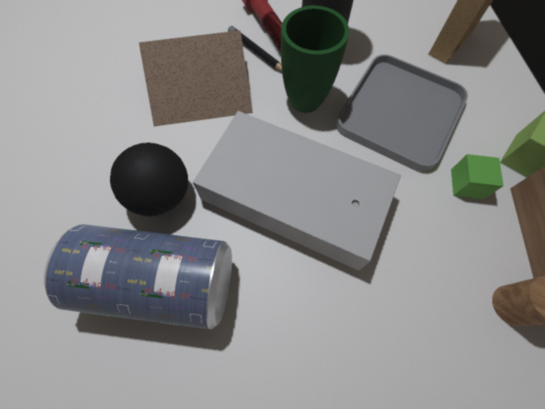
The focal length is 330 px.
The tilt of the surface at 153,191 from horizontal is 50°.
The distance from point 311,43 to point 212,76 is 10.8 cm.
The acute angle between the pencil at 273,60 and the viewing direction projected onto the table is 45°.
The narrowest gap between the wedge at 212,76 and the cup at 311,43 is 3.9 cm.
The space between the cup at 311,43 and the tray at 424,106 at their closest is 2.0 cm.
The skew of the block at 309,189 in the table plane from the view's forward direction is 65°.
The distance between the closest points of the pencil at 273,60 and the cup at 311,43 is 1.9 cm.
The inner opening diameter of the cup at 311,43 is 5.0 cm.
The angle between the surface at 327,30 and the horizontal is 89°.
